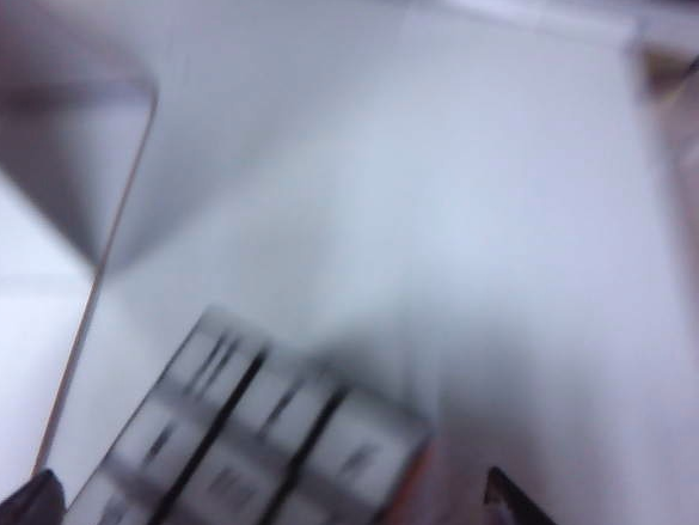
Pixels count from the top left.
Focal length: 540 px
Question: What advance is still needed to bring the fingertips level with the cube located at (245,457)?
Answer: about 0.7 centimetres

